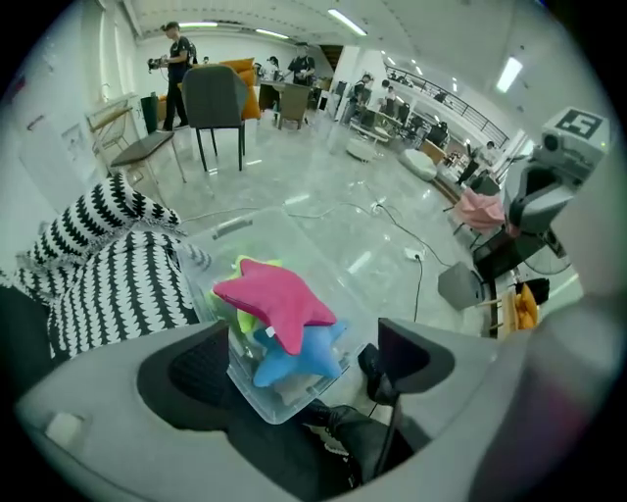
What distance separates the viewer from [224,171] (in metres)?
1.119

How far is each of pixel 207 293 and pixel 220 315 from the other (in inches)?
3.62

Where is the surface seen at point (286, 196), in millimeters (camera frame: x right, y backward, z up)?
(-193, -1096, 400)

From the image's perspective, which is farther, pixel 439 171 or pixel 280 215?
pixel 439 171

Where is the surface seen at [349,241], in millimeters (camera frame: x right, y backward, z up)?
(257, -989, 46)

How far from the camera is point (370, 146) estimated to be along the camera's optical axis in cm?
181.1

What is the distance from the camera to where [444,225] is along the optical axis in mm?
1606

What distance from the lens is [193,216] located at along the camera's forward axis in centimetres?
80.7

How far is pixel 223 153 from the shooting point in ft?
4.201

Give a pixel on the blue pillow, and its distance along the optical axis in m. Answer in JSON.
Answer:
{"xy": [294, 358], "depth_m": 0.344}

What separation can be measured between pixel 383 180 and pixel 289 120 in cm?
188.0

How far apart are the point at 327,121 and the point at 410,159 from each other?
7.894 ft

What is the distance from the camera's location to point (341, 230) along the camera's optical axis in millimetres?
1030

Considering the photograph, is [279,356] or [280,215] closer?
[279,356]

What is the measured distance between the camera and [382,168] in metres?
2.047

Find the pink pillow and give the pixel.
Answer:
(279, 299)

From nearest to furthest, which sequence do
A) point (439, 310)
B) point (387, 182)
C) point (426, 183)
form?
1. point (439, 310)
2. point (387, 182)
3. point (426, 183)

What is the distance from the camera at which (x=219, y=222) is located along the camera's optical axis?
832 millimetres

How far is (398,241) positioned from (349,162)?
130.3cm
